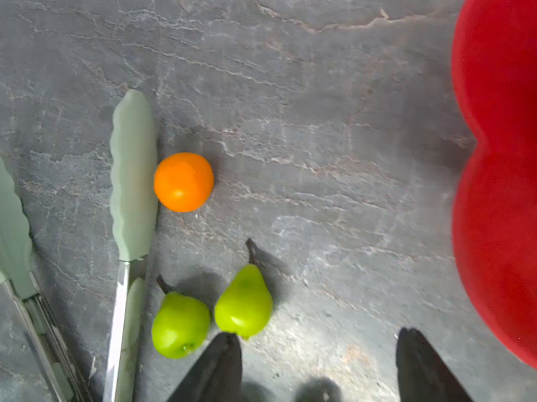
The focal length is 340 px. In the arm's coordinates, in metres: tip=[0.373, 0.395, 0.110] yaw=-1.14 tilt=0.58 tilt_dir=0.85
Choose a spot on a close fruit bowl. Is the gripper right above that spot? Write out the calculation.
Close fruit bowl: pixel (526, 89)
Where the gripper would land: (366, 263)
Gap right in the image ≈ 0.074 m
Gap up in the image ≈ 0.082 m
Image right, in the arm's axes = (cos(yaw), sin(yaw)) = (cos(-1.14), sin(-1.14)) = (0.418, -0.909)
Image up, in the arm's axes = (-sin(yaw), cos(yaw)) = (0.909, 0.418)
Move = gap right × image right + gap up × image up = 0.074 × (0.418, -0.909) + 0.082 × (0.909, 0.418) = (0.105, -0.033) m
Goal = tip + move = (0.373, 0.395) + (0.105, -0.033) = (0.478, 0.362) m
Length of the move = √(0.105² + (-0.033)²) = 0.110 m
Lined up (within 0.02 m)? 0.110 ≥ 0.02, so no
